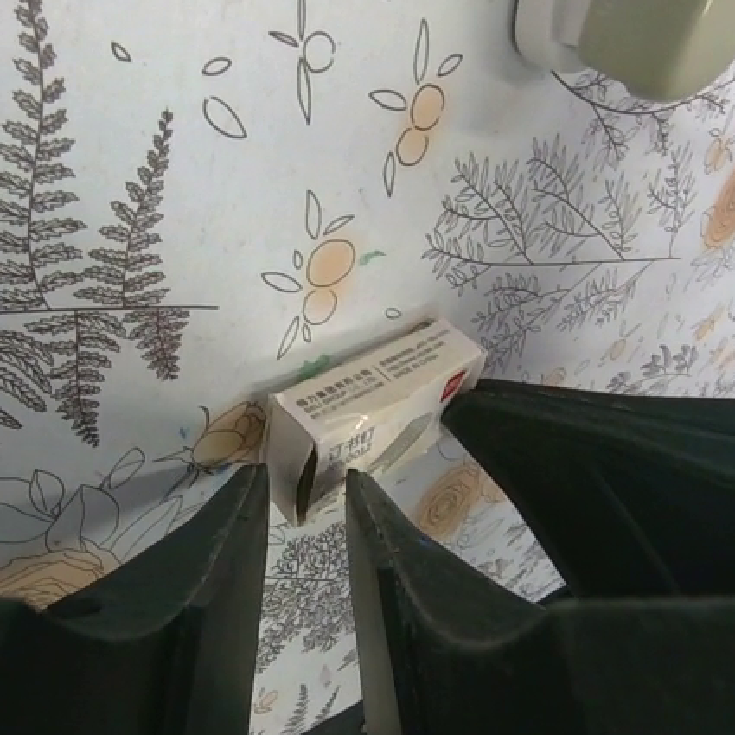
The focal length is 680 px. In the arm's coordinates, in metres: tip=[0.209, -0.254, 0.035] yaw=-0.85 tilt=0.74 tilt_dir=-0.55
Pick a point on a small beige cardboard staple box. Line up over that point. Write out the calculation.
Small beige cardboard staple box: pixel (365, 415)
Spot straight below the gripper: (305, 482)
Gap right in the image ≈ 0.015 m
Gap up in the image ≈ 0.012 m
Image right, in the arm's axes = (cos(yaw), sin(yaw)) = (cos(-0.85), sin(-0.85)) = (0.660, -0.751)
Image up, in the arm's axes = (-sin(yaw), cos(yaw)) = (0.751, 0.660)
Move = gap right * image right + gap up * image up = 0.015 * (0.660, -0.751) + 0.012 * (0.751, 0.660) = (0.019, -0.003) m
New position = tip + move = (0.209, -0.254) + (0.019, -0.003) = (0.228, -0.257) m
Length of the move = sqrt(0.019^2 + (-0.003)^2) = 0.019 m
Lined up before the move (within 0.02 m)? 0.019 < 0.02, so yes
